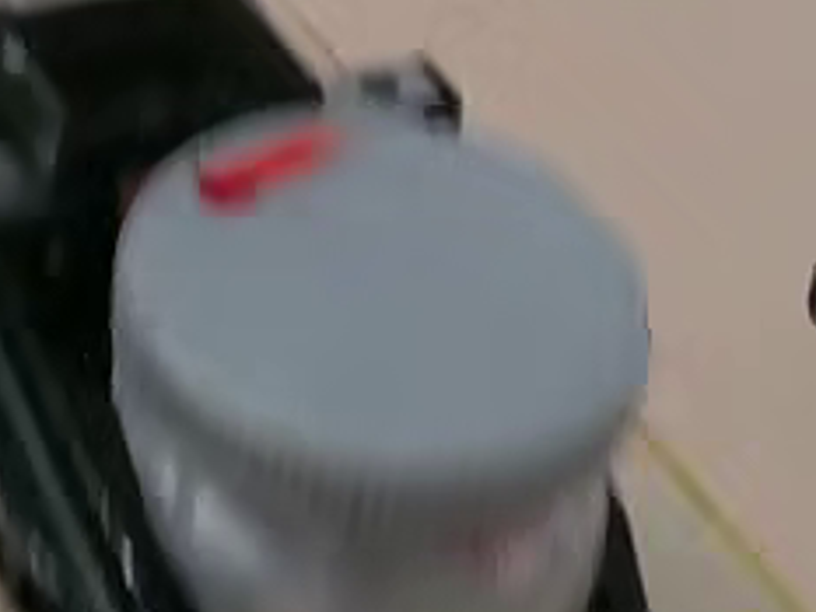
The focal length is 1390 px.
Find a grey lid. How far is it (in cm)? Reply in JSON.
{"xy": [400, 333], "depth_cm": 11.8}
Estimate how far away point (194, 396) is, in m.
0.112
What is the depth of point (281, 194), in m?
0.131
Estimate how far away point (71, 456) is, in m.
0.136
